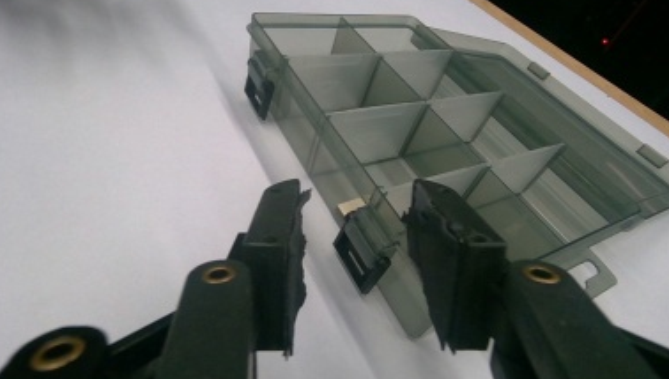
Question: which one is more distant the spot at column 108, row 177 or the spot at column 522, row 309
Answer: the spot at column 108, row 177

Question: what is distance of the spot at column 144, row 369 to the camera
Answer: 6.1 centimeters

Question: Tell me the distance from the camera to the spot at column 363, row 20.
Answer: 26.6 centimeters

